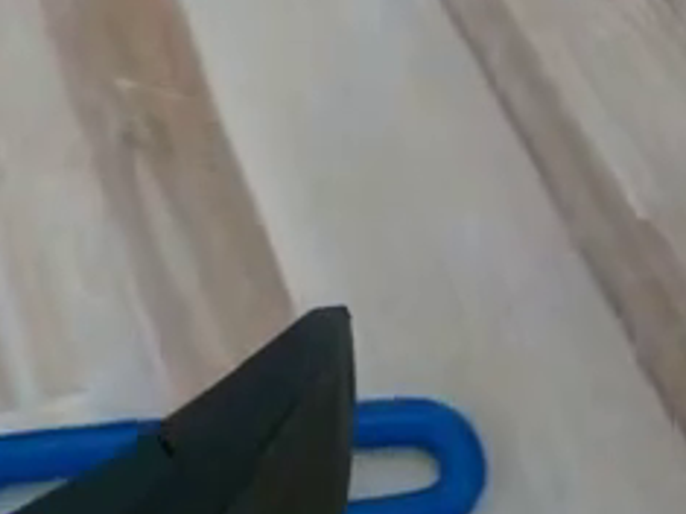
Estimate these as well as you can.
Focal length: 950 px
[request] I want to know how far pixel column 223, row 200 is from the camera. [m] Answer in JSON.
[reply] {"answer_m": 0.216}
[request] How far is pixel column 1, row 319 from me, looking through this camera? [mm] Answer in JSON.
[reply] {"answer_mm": 196}
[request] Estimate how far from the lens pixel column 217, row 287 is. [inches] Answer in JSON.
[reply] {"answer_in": 8.0}
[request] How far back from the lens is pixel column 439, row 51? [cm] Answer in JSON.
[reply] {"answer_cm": 24.8}
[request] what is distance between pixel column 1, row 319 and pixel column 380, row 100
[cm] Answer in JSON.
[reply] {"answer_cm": 10.1}
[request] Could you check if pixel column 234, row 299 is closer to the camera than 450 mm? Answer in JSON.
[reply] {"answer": true}
